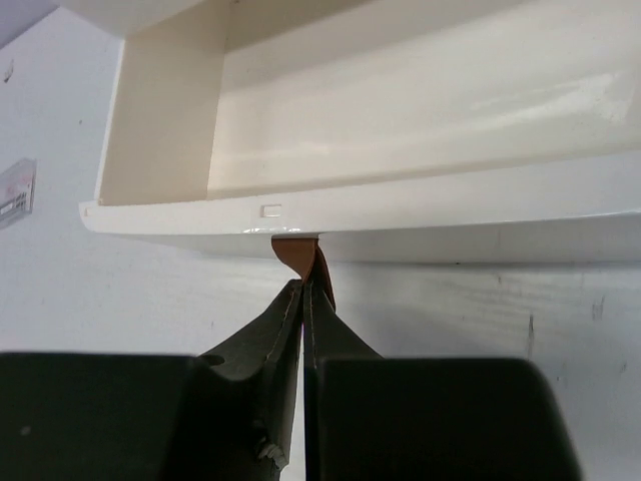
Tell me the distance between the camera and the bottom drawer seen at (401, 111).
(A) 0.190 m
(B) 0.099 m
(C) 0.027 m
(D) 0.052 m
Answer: A
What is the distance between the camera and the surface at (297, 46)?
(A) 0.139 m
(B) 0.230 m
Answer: B
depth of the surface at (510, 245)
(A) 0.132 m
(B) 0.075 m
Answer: A
